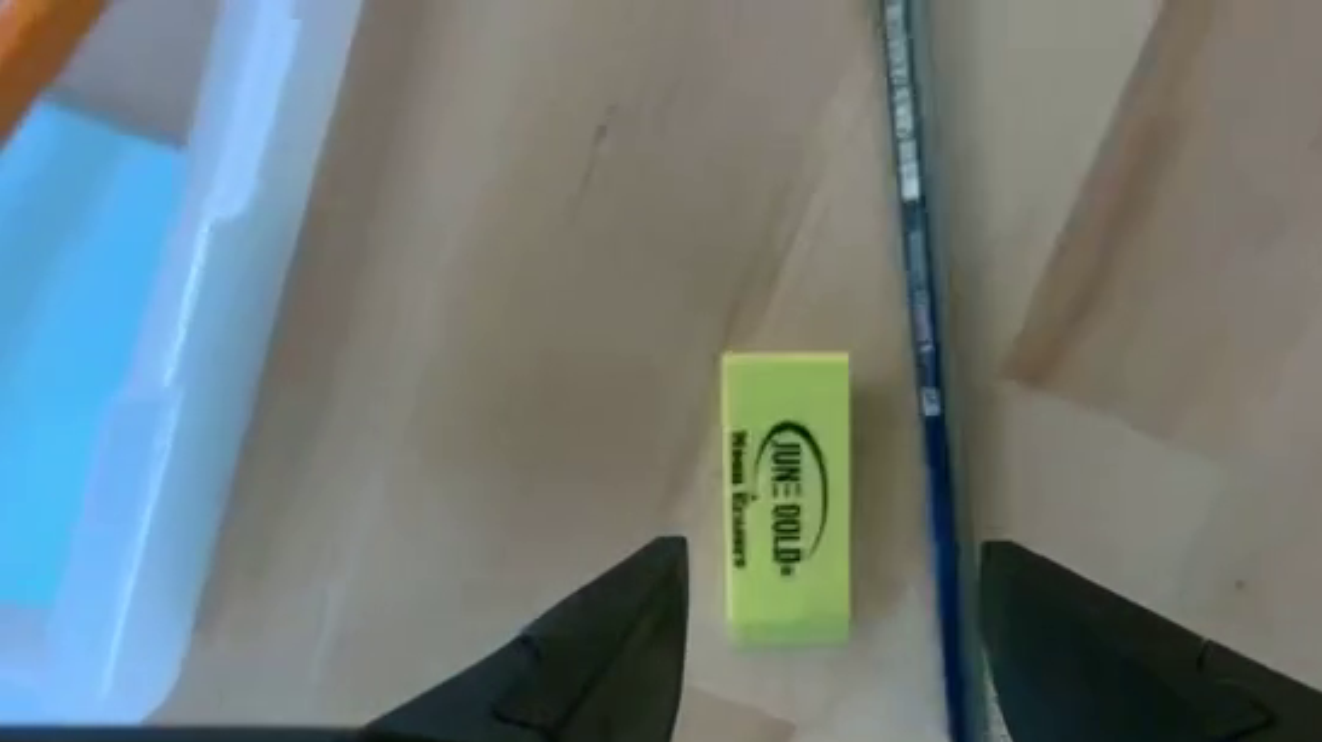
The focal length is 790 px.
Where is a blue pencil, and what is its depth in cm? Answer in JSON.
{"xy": [912, 245], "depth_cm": 12.2}
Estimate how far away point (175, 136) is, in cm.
11.7
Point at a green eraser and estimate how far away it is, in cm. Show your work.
Position in the image: (784, 387)
Opposite edges: (786, 354), (786, 641)
Apparent size = 641 − 354 = 287 px
Real size ≈ 4.6 cm
Depth = focal length × real size ÷ apparent size = 790 × 4.6 ÷ 287 = 12.7 cm
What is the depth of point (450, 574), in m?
0.131
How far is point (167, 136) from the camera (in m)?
0.116
